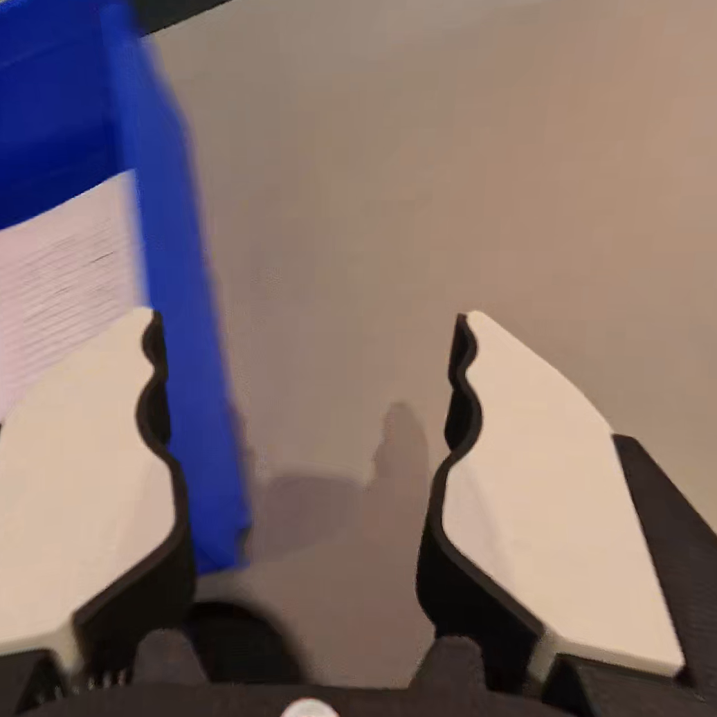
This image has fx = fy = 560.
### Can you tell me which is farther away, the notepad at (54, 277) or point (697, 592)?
The notepad at (54, 277)

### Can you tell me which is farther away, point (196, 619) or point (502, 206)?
Point (502, 206)

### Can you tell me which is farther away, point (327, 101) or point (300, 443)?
Point (327, 101)

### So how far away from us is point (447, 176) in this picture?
307mm

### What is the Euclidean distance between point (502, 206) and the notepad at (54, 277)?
269mm

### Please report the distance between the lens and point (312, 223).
315mm

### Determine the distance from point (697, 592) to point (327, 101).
332mm

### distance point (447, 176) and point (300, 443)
164mm

